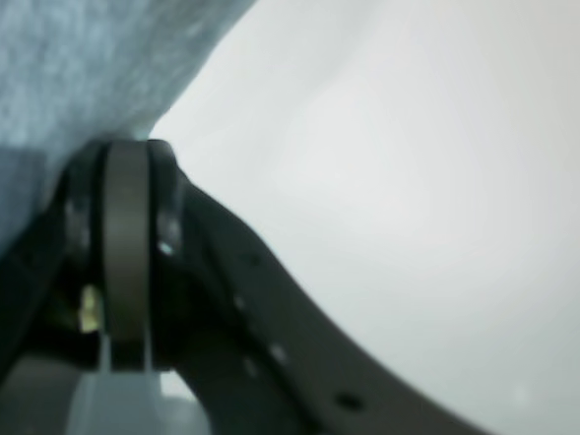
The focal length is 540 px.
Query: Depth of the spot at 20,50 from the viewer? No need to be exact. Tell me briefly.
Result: Depth: 9 centimeters.
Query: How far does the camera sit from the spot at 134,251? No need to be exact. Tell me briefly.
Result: Looks like 9 centimeters.
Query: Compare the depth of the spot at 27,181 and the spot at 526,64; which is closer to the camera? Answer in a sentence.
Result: The nearer one is the spot at 27,181.
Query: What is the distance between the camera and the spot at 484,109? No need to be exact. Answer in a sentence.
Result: The camera is 15 centimeters from the spot at 484,109.
